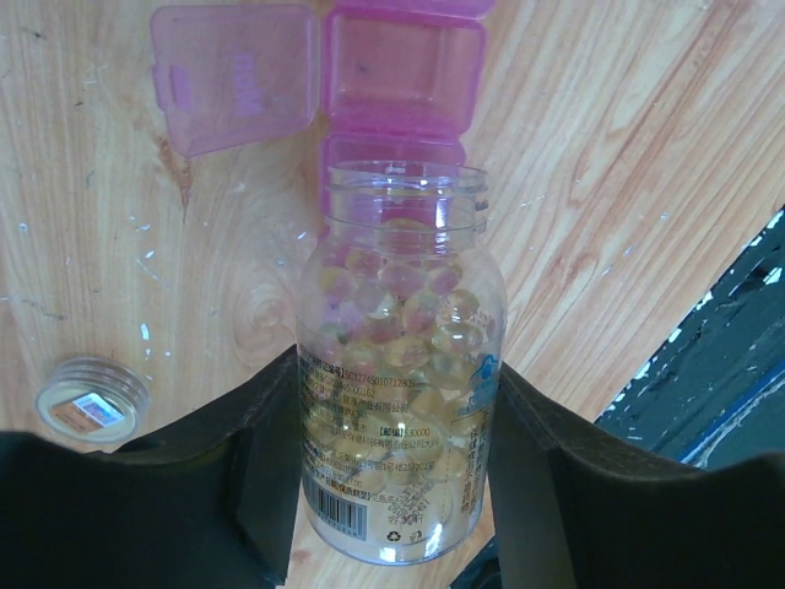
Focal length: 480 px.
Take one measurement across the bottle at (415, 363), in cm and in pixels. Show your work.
Actual size ≈ 4.9 cm
Edges: (299, 363), (499, 363)
Size in pixels = 499 - 299 = 200 px
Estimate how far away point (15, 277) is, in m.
0.172
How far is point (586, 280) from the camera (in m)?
0.186
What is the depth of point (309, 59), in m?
0.111
